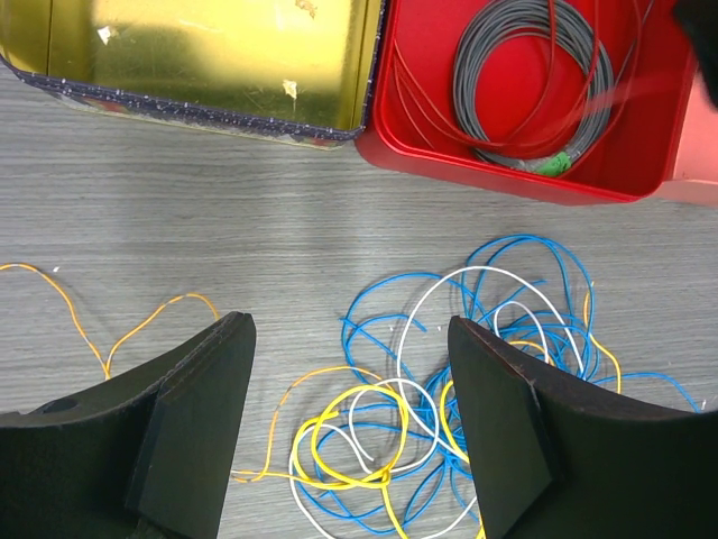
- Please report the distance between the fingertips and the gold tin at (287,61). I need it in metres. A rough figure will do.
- 0.18 meters
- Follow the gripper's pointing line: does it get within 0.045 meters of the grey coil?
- no
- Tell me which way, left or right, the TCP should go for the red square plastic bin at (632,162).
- right
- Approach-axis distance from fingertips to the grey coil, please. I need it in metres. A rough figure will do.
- 0.22 meters
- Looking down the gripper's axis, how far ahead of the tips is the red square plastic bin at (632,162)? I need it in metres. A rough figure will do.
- 0.16 meters
